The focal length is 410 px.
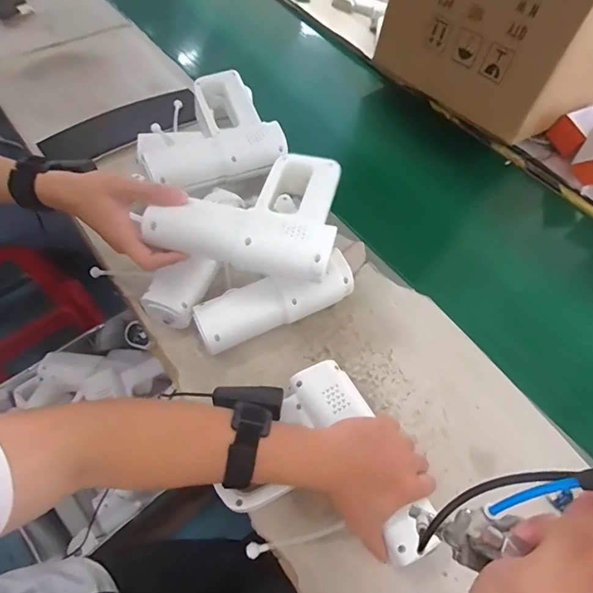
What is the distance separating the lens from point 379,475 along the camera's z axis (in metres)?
0.383

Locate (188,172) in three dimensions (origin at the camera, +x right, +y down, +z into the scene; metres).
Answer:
(-0.156, -0.179, 0.596)

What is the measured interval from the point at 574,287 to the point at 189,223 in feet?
2.822

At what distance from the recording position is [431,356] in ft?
1.765

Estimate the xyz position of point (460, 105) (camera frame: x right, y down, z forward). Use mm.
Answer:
(315, -368, 796)

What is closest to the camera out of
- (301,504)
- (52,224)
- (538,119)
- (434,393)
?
(301,504)

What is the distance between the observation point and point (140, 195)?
0.457 m

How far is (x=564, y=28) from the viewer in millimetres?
626

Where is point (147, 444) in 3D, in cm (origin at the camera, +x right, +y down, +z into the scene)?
(-12.5, 12.5, 34.7)

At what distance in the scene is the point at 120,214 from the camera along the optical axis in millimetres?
456

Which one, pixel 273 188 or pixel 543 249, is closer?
pixel 273 188

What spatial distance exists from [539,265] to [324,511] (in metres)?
0.785

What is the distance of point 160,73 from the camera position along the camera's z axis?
0.820 metres

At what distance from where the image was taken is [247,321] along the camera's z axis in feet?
1.686

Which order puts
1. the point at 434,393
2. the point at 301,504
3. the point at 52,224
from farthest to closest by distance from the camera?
1. the point at 52,224
2. the point at 434,393
3. the point at 301,504

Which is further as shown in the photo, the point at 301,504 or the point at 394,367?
the point at 394,367

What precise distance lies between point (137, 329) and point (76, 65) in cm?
57.5

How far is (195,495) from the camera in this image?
94.5 cm

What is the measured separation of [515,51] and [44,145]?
0.814 metres

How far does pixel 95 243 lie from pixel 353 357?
412 mm

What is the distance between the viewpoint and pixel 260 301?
51.9cm

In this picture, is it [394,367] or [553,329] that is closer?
[394,367]

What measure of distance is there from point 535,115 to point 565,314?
0.452 meters
